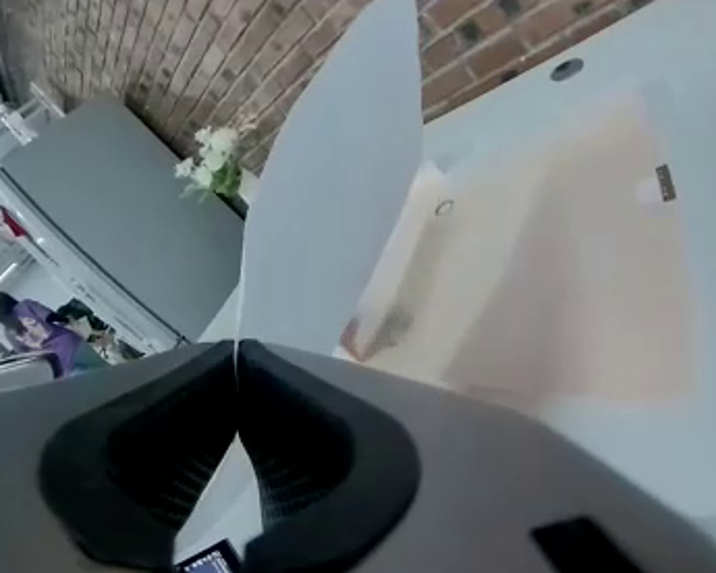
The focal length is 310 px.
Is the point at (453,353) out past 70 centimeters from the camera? No
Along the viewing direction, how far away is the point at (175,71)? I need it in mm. The point at (175,71) is at a depth of 681 millimeters.
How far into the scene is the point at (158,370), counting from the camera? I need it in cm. The distance between the lens and the point at (158,370) is 8.0 centimeters.
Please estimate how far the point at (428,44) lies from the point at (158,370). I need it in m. The distance separating the point at (428,44) and the point at (158,370) is roughly 0.669 meters.
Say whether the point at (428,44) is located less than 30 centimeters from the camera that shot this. No
